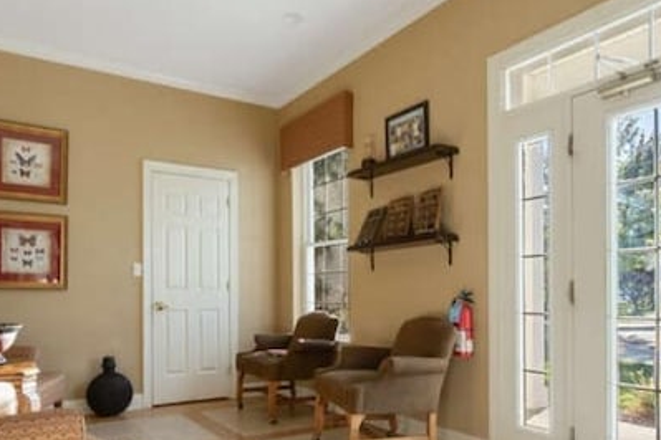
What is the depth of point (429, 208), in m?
3.422
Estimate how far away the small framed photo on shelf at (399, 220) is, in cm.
364.9
